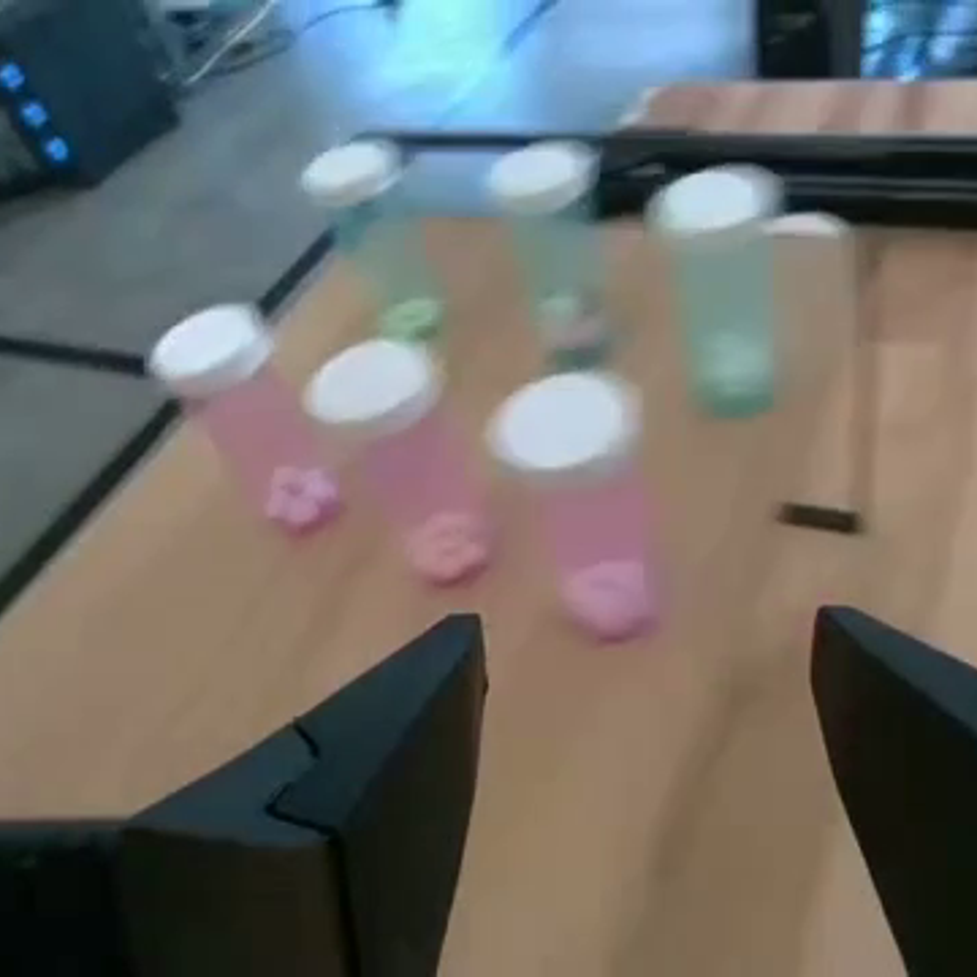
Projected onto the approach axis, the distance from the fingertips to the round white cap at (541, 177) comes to one hundred fifty-one millimetres.
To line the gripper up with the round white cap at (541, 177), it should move seventeen millimetres left and fifty-five millimetres up.
